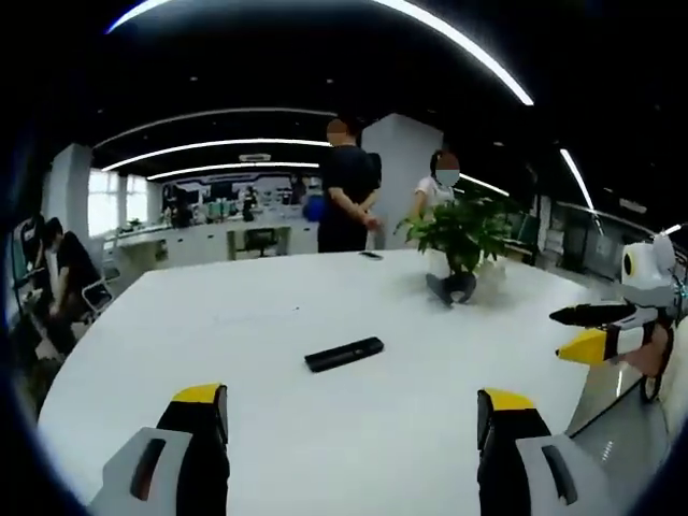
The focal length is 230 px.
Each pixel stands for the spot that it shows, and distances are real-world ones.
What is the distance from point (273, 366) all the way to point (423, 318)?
368 millimetres

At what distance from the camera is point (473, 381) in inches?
12.87

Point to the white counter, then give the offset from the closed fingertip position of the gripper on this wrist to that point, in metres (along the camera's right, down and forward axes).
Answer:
(269, 430), offset (-0.109, 0.149, 0.103)

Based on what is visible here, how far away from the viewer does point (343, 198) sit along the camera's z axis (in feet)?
4.430

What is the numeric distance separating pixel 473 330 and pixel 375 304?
0.880 ft

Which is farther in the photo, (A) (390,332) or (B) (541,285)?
(B) (541,285)

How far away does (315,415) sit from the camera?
26.5cm

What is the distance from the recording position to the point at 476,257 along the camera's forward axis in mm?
630

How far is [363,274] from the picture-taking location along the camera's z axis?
0.855m

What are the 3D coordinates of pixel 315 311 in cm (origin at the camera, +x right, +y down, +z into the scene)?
(-10.0, 8.9, 56.0)

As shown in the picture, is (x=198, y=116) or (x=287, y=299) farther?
(x=198, y=116)

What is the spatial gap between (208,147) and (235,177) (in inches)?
37.00

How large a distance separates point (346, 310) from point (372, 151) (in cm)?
321.0

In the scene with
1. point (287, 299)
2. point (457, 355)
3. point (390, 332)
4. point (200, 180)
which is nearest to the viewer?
point (457, 355)

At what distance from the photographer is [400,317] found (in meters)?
0.549

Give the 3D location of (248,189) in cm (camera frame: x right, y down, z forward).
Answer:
(-210.0, -168.7, 389.9)

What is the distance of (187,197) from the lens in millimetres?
2738

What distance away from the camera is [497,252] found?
2.123ft
